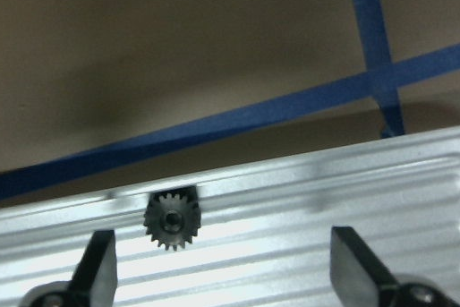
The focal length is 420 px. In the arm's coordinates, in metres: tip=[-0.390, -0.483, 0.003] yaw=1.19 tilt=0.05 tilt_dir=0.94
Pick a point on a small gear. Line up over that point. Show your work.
Small gear: at (172, 223)
Spot straight below the gripper: (219, 234)
Gap right in the image ≈ -0.018 m
Gap up in the image ≈ 0.011 m
Image right, in the arm's axes = (cos(yaw), sin(yaw)) = (cos(1.19), sin(1.19)) = (0.372, 0.928)
Image up, in the arm's axes = (-sin(yaw), cos(yaw)) = (-0.928, 0.372)
Move = gap right · image right + gap up · image up = -0.018 · (0.372, 0.928) + 0.011 · (-0.928, 0.372) = (-0.017, -0.013) m
New position = tip + move = (-0.390, -0.483) + (-0.017, -0.013) = (-0.407, -0.496) m
Length of the move = √((-0.017)² + (-0.013)²) = 0.021 m
Lined up to begin with (within 0.02 m)? 0.021 ≥ 0.02, so no
